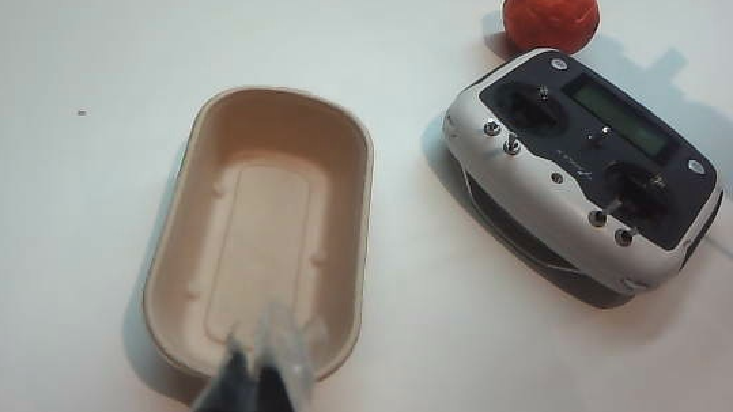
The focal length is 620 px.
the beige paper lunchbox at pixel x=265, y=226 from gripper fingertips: 303 mm.
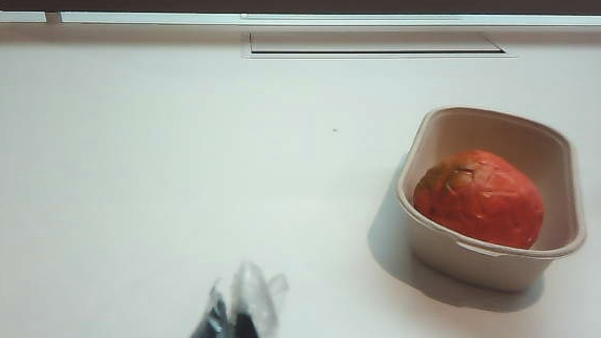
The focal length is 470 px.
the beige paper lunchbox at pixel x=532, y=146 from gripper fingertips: 382 mm.
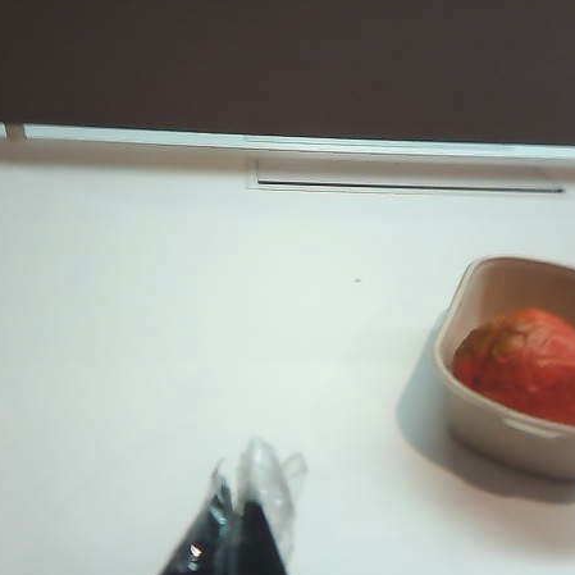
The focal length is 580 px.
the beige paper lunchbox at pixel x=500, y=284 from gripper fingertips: 370 mm.
